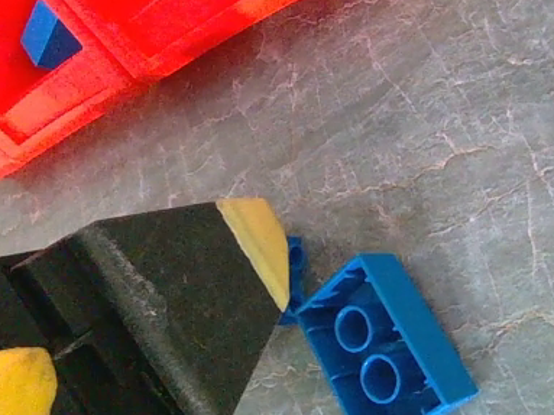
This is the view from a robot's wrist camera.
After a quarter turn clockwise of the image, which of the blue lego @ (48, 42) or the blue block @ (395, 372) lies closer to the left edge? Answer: the blue block
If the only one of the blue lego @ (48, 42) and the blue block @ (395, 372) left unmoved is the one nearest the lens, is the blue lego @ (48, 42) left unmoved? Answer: no
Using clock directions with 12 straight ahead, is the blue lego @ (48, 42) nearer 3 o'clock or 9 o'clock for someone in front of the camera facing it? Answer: 3 o'clock
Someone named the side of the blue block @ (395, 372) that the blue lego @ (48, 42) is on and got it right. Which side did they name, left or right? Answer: left
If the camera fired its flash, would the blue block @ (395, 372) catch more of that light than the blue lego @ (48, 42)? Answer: yes
